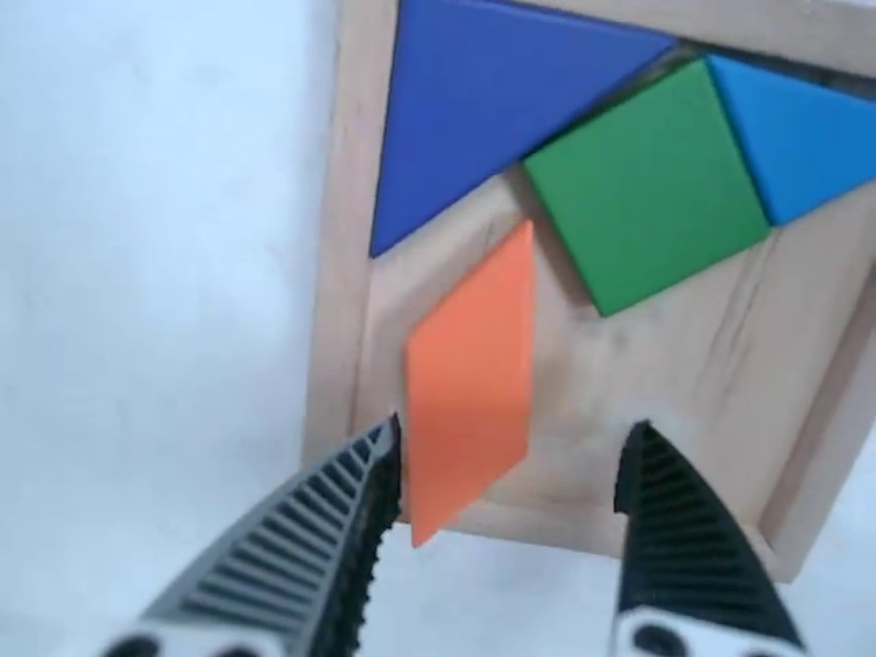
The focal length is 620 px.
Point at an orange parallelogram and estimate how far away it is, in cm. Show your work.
Pixel: (474, 377)
Edge pixels: (406, 381), (530, 385)
Apparent span = sqrt((530 - 406)^2 + (385 - 381)^2) = 124 px
Real span ≈ 2.6 cm
Distance = focal length * real span / apparent span = 620 * 2.6 / 124 = 13.0 cm
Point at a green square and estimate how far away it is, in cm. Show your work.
Pixel: (643, 185)
Edge pixels: (611, 108), (696, 272)
Apparent span = sqrt((696 - 611)^2 + (272 - 108)^2) = 185 px
Real span ≈ 3.5 cm
Distance = focal length * real span / apparent span = 620 * 3.5 / 185 = 11.7 cm
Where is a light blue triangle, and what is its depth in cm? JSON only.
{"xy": [794, 129], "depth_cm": 10.6}
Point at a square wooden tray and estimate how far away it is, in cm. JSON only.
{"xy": [334, 274], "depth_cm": 12.6}
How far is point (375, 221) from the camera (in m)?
0.12
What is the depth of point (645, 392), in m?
0.14
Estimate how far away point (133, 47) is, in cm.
11.5
